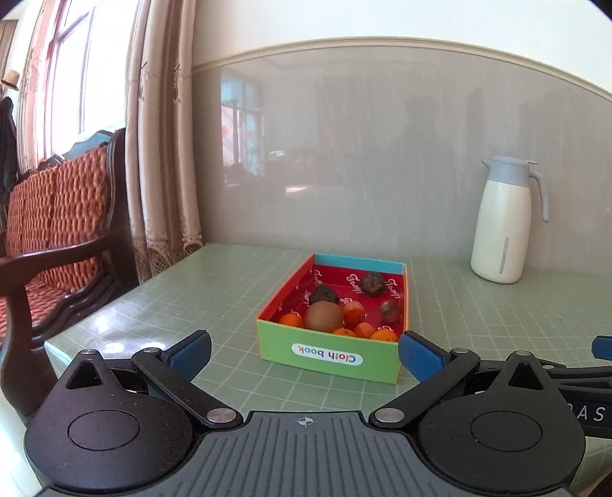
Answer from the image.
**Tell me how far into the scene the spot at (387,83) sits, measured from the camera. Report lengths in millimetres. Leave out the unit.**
548

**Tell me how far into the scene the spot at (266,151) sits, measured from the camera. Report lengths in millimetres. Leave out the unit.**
690

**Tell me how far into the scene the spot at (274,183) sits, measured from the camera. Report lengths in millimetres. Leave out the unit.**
711

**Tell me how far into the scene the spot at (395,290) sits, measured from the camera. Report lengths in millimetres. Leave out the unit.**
479

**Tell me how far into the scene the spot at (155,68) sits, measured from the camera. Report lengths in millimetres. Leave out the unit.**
540

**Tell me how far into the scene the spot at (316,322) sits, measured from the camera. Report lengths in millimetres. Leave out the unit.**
335

